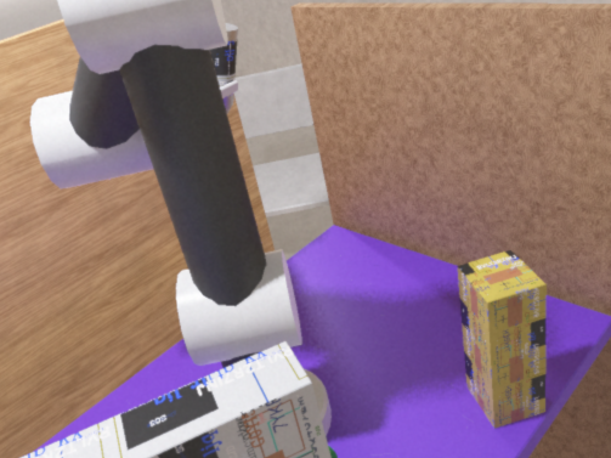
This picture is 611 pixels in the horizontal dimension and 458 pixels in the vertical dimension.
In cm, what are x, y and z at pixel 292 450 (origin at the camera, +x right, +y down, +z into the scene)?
(-1.0, 16.5, 46.3)

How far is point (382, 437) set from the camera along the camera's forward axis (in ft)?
2.450

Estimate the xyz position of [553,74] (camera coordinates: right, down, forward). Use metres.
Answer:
(0.296, -0.185, 0.735)

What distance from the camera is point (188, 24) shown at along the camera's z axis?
489 mm

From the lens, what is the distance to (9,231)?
95.1 centimetres

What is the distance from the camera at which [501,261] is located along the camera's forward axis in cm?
67.9

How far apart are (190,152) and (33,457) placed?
0.897 ft

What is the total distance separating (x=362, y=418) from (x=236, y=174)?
14.58 inches

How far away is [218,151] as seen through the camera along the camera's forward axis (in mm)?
566

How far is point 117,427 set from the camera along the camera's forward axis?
0.439 metres

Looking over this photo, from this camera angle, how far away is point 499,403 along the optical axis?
709 mm

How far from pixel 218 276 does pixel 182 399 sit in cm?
18.8

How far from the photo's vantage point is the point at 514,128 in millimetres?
809

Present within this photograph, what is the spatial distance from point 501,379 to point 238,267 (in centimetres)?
31.9
